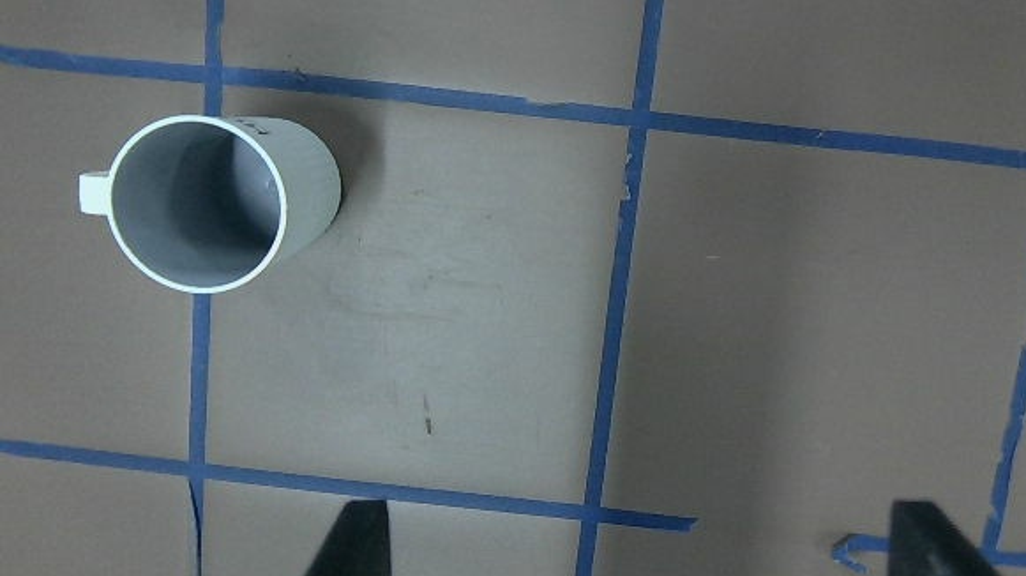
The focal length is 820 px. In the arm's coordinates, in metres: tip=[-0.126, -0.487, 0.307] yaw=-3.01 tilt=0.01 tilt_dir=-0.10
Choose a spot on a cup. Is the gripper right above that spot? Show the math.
Cup: pixel (209, 198)
Going straight down, the gripper lands at: (603, 267)
Error right in the image ≈ -0.221 m
Error up in the image ≈ 0.044 m
Image right, in the arm's axes = (cos(yaw), sin(yaw)) = (cos(-3.01), sin(-3.01)) = (-0.991, -0.131)
Image up, in the arm's axes = (-sin(yaw), cos(yaw)) = (0.131, -0.991)
Move = error right × image right + error up × image up = -0.221 × (-0.991, -0.131) + 0.044 × (0.131, -0.991) = (0.225, -0.015) m
New position = tip + move = (-0.126, -0.487) + (0.225, -0.015) = (0.099, -0.502) m
Distance to move = √(0.225² + (-0.015)²) = 0.225 m
Lined up (within 0.02 m)? 0.225 ≥ 0.02, so no
